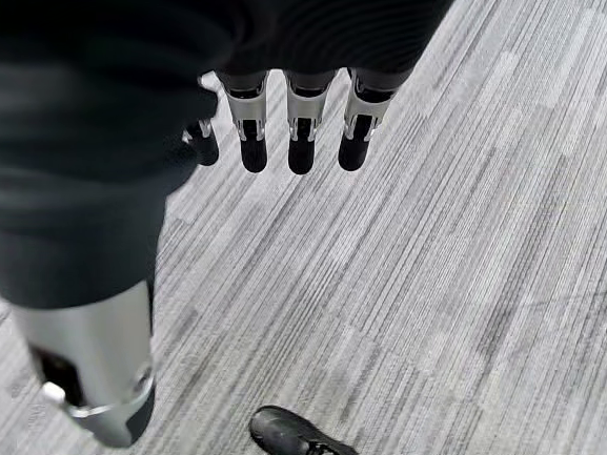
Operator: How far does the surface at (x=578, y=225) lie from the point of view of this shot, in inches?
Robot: Seen from the camera, the surface at (x=578, y=225) lies at a depth of 26.1 in.
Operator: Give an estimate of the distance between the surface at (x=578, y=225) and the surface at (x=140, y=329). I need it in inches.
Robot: Between the surface at (x=578, y=225) and the surface at (x=140, y=329), the distance is 32.0 in.
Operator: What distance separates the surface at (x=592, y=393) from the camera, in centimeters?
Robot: From where the picture was taken, the surface at (x=592, y=393) is about 56.5 cm away.
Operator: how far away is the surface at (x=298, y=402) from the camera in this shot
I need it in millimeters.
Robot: Along the camera's viewing axis, the surface at (x=298, y=402) is 568 mm out.
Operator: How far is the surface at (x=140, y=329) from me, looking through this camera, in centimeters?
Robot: From where the picture was taken, the surface at (x=140, y=329) is about 6.3 cm away.
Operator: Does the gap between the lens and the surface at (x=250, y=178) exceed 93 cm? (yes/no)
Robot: No
